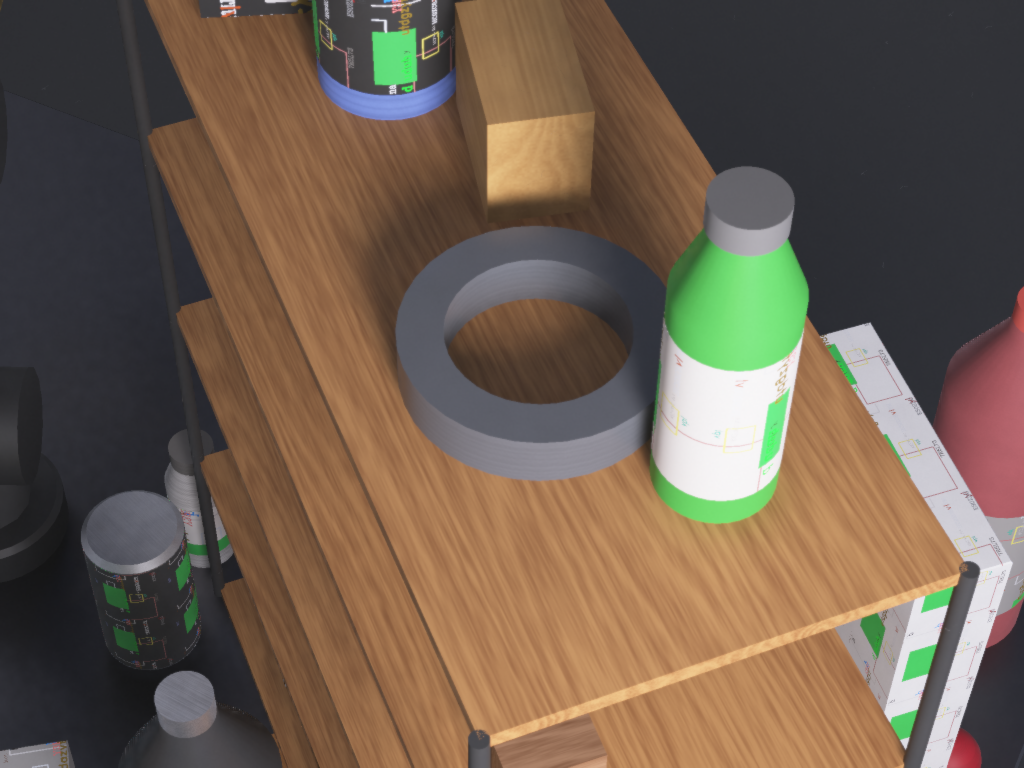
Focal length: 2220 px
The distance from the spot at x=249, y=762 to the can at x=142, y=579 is 0.280 m.
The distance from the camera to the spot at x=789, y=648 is 0.990 m.
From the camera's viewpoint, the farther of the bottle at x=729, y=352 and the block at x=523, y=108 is the block.
